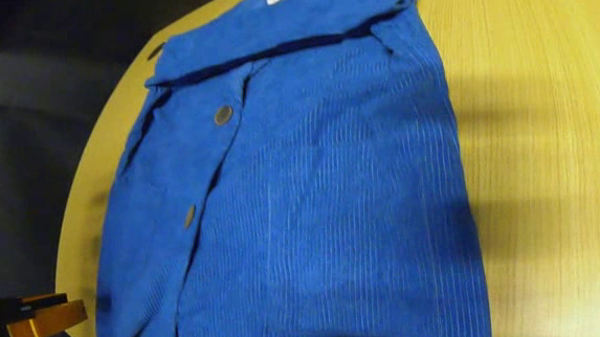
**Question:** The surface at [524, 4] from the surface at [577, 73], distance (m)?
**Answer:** Best guess: 0.11 m.

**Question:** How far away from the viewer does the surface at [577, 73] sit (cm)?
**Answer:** 17 cm, roughly.

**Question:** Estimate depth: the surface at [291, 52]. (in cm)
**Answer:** It's 33 cm away.

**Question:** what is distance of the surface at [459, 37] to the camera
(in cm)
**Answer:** Its depth is about 24 cm.

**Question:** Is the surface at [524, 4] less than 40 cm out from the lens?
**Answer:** yes

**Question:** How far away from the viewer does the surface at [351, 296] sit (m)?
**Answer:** Estimated at 0.18 m.

